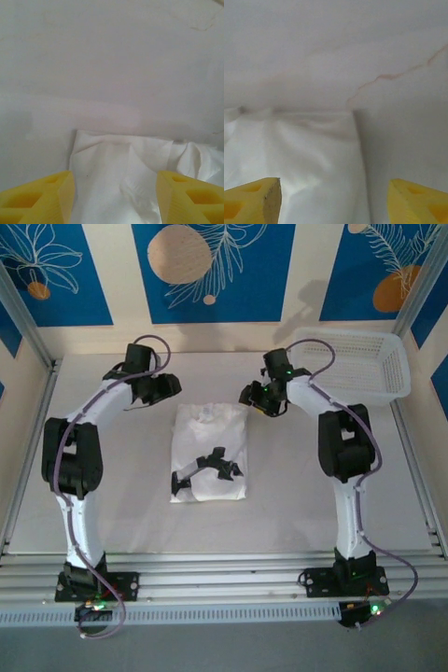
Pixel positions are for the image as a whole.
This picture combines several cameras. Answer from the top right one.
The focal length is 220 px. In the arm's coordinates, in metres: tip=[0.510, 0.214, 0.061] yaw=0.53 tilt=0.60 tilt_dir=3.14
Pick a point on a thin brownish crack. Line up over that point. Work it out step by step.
Thin brownish crack: at (406, 72)
Going straight down, the gripper lands at: (366, 159)
Offset right in the image ~ 0.017 m
Offset up in the image ~ 0.048 m
Image right, in the arm's axes = (cos(yaw), sin(yaw)) = (cos(0.53), sin(0.53)) = (0.863, 0.506)
Image up, in the arm's axes = (-sin(yaw), cos(yaw)) = (-0.506, 0.863)
Move = offset right * image right + offset up * image up = 0.017 * (0.863, 0.506) + 0.048 * (-0.506, 0.863) = (-0.010, 0.050) m
Goal = tip + move = (0.510, 0.214) + (-0.010, 0.050) = (0.500, 0.264) m
Length of the move = sqrt((-0.010)**2 + 0.050**2) = 0.051 m
Already lined up (within 0.02 m)? 0.051 >= 0.02, so no
